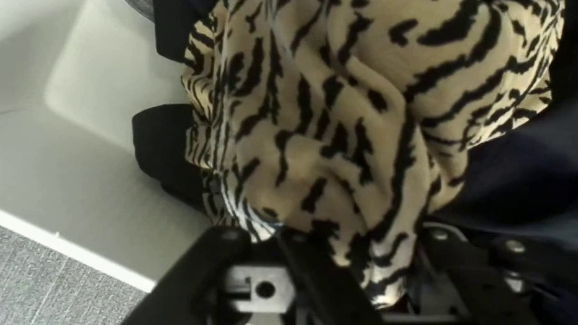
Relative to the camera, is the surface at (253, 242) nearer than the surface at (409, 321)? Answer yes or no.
No.
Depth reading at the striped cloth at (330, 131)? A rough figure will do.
About 0.13 m.
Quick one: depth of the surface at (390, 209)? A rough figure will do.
About 0.12 m.
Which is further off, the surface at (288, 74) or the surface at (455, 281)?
The surface at (288, 74).
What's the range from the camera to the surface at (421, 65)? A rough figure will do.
About 0.12 m.
